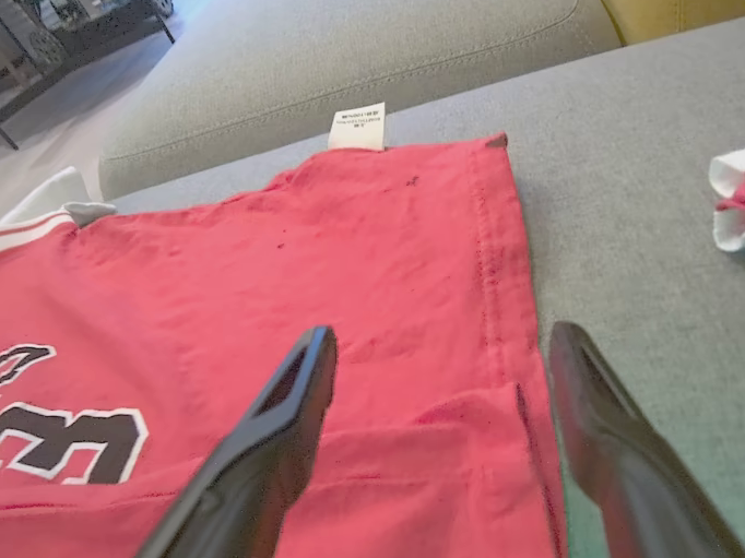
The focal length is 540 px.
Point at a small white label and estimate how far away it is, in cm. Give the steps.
Pixel: (356, 126)
Edges: (332, 125), (385, 126)
Size in the image = sqrt((385 - 332)^2 + (126 - 125)^2) = 53 px
Physical size: about 2.6 cm
Distance = focal length * physical size / size in the image = 540 * 2.6 / 53 = 26.5 cm
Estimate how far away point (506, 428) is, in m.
0.137
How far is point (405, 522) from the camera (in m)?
0.137
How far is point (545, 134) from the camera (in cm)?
25.4
